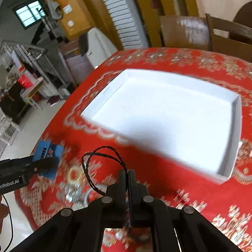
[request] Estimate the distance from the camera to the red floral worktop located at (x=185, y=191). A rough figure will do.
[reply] 172 millimeters
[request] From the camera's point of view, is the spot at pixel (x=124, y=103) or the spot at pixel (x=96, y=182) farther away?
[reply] the spot at pixel (x=124, y=103)
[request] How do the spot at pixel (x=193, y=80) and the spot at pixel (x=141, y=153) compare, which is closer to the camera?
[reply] the spot at pixel (x=141, y=153)
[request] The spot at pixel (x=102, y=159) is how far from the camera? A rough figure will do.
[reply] 254 millimeters
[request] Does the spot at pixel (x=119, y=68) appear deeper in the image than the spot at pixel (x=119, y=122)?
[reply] yes
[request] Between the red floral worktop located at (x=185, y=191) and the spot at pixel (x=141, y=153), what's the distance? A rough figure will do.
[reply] 106 millimeters
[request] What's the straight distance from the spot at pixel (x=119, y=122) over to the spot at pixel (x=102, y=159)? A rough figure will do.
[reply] 95 millimeters
